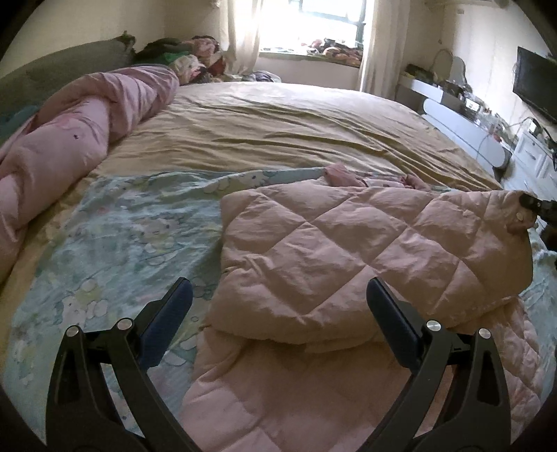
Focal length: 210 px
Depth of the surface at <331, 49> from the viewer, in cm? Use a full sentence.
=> The estimated depth of the surface at <331, 49> from the camera is 182.1 centimeters.
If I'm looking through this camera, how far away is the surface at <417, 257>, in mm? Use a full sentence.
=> The camera sees the surface at <417, 257> at a depth of 163 millimeters.
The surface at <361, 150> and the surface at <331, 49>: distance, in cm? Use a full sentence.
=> The estimated distance from the surface at <331, 49> to the surface at <361, 150> is 224.2 centimeters.
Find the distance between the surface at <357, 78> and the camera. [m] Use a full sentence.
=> The camera is separated from the surface at <357, 78> by 2.009 meters.
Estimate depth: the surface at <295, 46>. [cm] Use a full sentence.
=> The camera is separated from the surface at <295, 46> by 196.8 centimeters.
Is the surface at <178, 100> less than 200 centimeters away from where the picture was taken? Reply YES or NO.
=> YES
